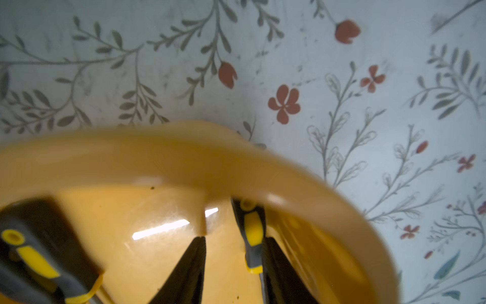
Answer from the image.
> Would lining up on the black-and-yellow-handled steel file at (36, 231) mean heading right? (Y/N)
N.
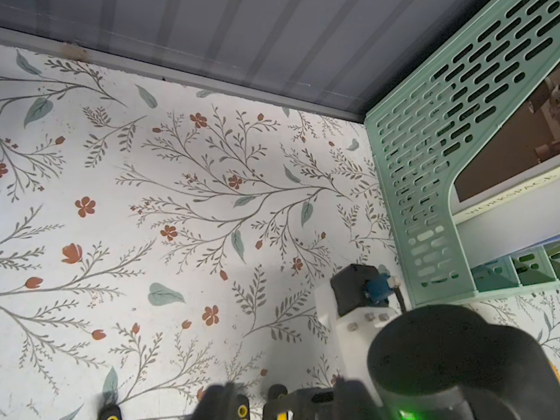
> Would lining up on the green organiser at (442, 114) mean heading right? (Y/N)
Y.
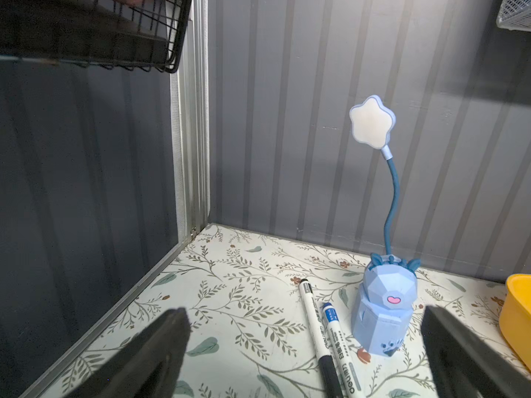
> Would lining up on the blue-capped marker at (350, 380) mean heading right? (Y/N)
Y.
